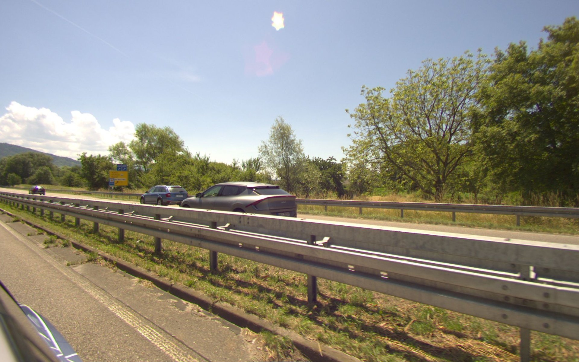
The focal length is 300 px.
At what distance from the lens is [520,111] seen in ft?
47.2

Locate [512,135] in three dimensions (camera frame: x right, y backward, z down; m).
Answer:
(9.87, -13.07, -1.87)

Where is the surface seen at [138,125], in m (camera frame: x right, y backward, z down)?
(-24.53, -50.46, -8.92)

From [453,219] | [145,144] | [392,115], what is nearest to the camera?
[453,219]

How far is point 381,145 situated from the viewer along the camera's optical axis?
2238 centimetres

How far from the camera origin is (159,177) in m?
40.0

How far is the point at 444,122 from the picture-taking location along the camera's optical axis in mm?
20399

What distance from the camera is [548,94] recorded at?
12.0 metres

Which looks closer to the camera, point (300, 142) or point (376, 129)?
point (376, 129)

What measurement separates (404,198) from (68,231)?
1344cm

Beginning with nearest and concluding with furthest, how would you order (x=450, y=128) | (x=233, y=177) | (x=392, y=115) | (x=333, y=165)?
(x=392, y=115) → (x=450, y=128) → (x=233, y=177) → (x=333, y=165)

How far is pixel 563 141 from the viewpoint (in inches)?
477

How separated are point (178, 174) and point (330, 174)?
3432 cm

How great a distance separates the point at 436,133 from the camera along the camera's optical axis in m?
20.2

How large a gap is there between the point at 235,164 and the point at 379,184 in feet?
56.2

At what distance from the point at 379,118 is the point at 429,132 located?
3.47 meters

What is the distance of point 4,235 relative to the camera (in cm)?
923

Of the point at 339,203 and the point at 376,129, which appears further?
the point at 376,129

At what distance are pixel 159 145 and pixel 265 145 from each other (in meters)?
30.3

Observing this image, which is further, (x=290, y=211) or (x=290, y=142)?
(x=290, y=142)

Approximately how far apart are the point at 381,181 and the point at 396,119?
14.7 feet

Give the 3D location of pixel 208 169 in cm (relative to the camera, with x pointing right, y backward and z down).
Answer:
(-817, -3204, -107)

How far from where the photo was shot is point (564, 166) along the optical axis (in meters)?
11.9
